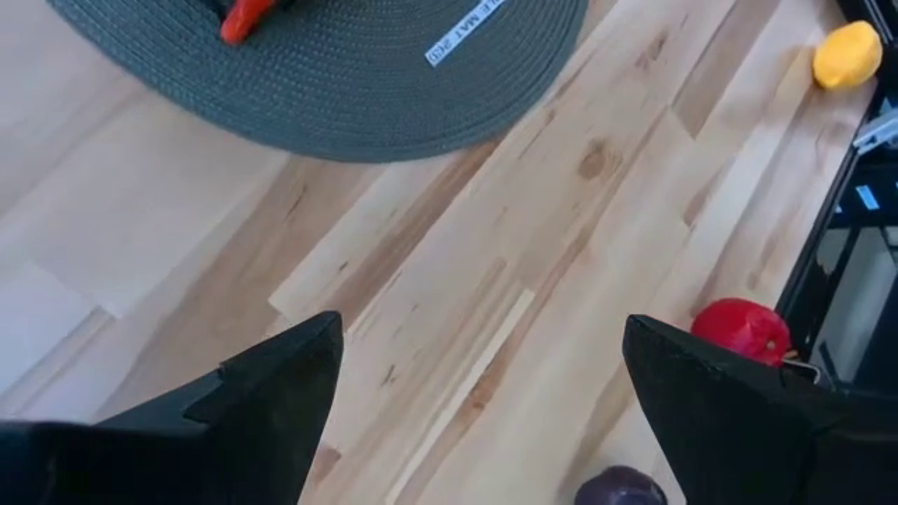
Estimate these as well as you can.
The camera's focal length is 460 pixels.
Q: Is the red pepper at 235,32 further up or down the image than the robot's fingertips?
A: The red pepper at 235,32 is further up in the image.
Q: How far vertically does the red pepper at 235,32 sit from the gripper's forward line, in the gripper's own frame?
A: The red pepper at 235,32 is 8.2 centimeters up.
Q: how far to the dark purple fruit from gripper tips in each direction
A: It's 10.2 centimeters right, 18.2 centimeters down and 13.2 centimeters forward.
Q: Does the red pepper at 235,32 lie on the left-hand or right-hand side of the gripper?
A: For the red pepper at 235,32, it's left.
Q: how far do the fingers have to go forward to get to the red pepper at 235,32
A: Looks like 13.8 centimeters.
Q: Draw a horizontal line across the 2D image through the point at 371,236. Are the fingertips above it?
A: No.
